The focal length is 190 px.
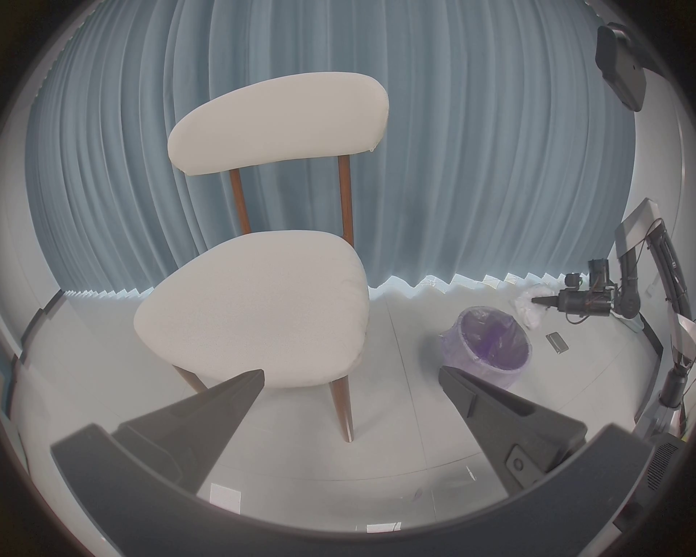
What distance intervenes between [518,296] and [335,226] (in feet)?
3.63

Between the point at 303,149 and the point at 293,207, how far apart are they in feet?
1.16

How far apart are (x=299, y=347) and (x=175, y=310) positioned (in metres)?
0.21

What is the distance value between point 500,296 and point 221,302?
1.22 m

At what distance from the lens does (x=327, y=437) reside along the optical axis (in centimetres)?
43.1

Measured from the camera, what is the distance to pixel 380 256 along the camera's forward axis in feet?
2.65

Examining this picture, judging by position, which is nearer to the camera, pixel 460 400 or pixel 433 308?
pixel 460 400

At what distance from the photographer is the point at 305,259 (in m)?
0.33

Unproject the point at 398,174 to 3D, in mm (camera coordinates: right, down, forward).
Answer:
(195, -404, 659)

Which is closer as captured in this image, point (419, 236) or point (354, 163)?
point (354, 163)

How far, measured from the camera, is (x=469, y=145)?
1.846 feet

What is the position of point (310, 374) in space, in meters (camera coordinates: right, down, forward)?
(-0.036, 0.093, 0.171)

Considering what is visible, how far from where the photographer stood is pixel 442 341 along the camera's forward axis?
1.594 ft

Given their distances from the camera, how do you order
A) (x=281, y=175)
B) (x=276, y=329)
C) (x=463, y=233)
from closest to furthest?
1. (x=276, y=329)
2. (x=281, y=175)
3. (x=463, y=233)

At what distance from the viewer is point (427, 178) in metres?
0.64

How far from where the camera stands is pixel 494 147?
1.783ft

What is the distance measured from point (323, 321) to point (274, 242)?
0.26 metres

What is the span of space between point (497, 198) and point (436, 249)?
1.275 ft

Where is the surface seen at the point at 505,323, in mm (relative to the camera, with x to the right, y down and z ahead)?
(471, 132, 455)

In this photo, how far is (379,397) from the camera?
52.6cm

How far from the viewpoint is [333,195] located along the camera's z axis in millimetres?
649

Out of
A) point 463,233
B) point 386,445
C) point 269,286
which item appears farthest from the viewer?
point 463,233

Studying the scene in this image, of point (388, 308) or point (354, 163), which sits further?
point (388, 308)
